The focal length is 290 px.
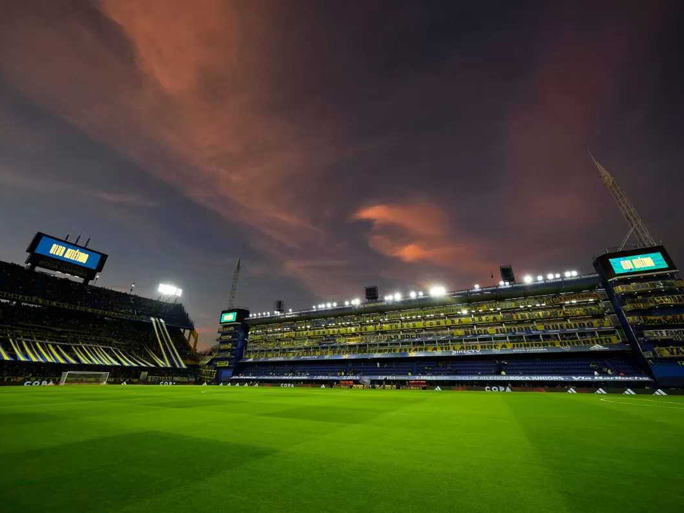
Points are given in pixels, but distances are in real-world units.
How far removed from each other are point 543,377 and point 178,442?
177 ft

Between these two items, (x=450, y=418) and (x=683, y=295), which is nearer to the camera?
(x=450, y=418)

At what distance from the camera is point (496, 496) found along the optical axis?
4252 mm

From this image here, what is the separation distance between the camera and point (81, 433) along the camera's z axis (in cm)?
819

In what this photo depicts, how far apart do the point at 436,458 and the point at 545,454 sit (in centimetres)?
261

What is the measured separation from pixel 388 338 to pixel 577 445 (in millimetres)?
60649

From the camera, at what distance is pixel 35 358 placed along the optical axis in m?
43.1

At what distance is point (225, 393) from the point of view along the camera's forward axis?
27785 mm

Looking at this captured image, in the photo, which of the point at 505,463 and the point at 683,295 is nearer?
the point at 505,463

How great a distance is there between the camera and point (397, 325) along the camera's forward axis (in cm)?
6757

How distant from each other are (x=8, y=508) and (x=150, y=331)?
8692 cm

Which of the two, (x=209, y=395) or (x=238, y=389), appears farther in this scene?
(x=238, y=389)

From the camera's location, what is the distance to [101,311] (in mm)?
64238

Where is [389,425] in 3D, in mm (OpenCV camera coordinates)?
(1677, 6099, 10405)

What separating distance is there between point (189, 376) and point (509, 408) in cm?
7421

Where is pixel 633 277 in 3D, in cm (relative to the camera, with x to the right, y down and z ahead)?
(4479, 338, 4645)

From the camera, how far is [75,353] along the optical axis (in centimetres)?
5109

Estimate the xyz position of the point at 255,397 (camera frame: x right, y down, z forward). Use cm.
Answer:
(-715, 1168, 2339)

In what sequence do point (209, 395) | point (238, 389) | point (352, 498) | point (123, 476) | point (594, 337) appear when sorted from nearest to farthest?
point (352, 498), point (123, 476), point (209, 395), point (238, 389), point (594, 337)

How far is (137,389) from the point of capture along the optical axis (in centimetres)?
3426

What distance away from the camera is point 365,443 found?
7.59 m

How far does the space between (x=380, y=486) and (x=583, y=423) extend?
38.2 ft

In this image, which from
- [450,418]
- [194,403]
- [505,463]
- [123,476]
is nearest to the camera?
[123,476]
